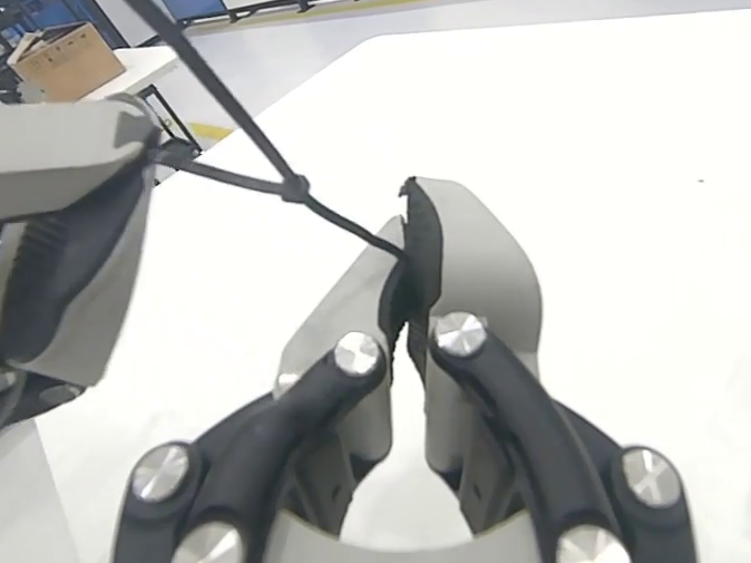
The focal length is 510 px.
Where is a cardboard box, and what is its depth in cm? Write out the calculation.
Position in the image: (67, 59)
Edges: (34, 84), (100, 34)
Span in the image = sqrt((100 - 34)^2 + (84 - 34)^2) = 83 px
Real span ≈ 22.6 cm
Depth = focal length * real span / span in the image = 510 * 22.6 / 83 = 138.9 cm
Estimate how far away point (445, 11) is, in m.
2.573
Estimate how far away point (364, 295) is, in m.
0.097
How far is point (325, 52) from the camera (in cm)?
278.8
